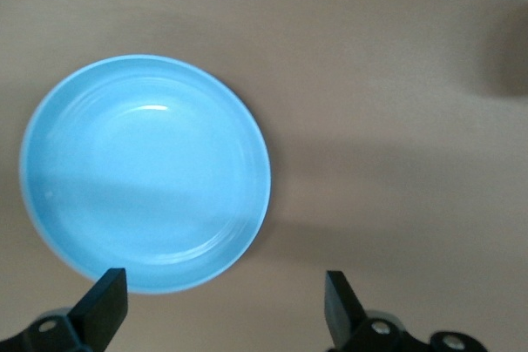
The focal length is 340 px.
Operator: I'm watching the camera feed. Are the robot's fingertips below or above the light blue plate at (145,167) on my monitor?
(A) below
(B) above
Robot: A
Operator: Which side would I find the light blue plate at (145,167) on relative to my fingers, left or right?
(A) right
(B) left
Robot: B
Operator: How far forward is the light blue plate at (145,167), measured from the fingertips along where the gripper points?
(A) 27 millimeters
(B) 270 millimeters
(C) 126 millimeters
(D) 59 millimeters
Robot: C
